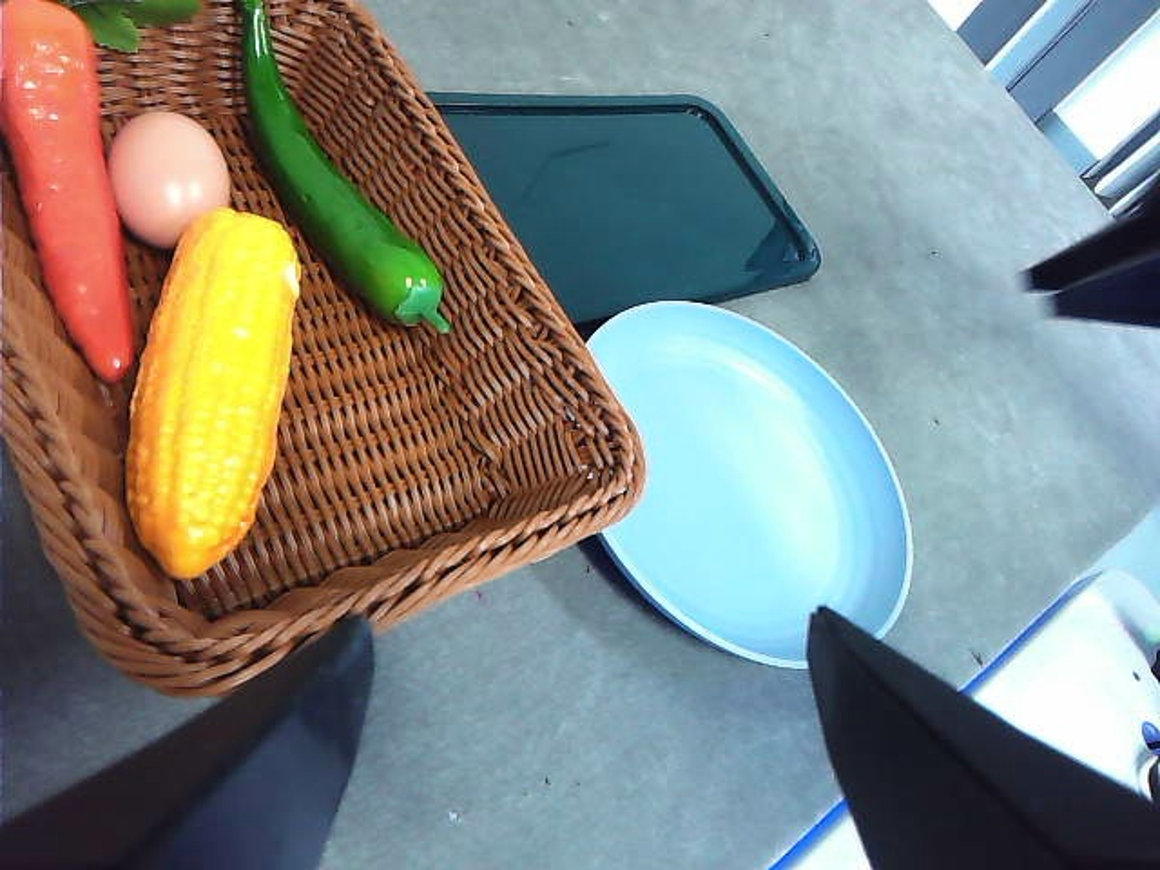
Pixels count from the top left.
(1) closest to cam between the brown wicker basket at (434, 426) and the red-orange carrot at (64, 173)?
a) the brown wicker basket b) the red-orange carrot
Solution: b
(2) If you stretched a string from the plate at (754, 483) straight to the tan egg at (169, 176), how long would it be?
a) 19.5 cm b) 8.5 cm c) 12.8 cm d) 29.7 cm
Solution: d
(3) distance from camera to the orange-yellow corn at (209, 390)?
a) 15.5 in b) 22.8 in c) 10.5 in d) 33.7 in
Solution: c
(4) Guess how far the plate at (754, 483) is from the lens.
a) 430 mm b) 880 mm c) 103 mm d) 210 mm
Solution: a
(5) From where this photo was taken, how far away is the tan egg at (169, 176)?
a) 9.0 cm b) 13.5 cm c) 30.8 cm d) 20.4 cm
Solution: c
